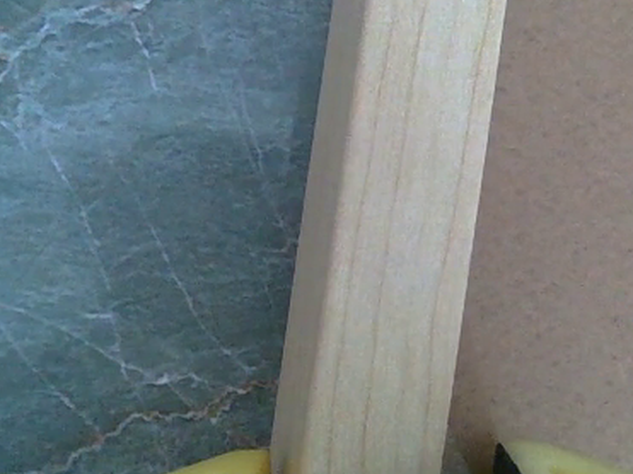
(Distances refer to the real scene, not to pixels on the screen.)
**Question:** What is the Euclidean distance between the point at [72, 115] and the point at [81, 343]?
**Answer:** Approximately 3.3 cm.

**Question:** Is the point at [487, 103] out past 6 cm from the camera?
**Answer:** Yep.

**Question:** Camera distance of the point at [393, 236]?
**Answer:** Approximately 8.5 cm.

**Question:** Straight-line distance, the point at [176, 21] to the point at [181, 113]?
**Answer:** Approximately 1.3 cm.

**Question:** Depth to the point at [181, 113], please.
**Answer:** Approximately 10.1 cm.

**Question:** How far do you reckon the point at [478, 413] is from the point at [393, 236]?
**Answer:** Approximately 4.5 cm.

**Question:** Depth to the point at [81, 343], please.
**Answer:** Approximately 10.0 cm.

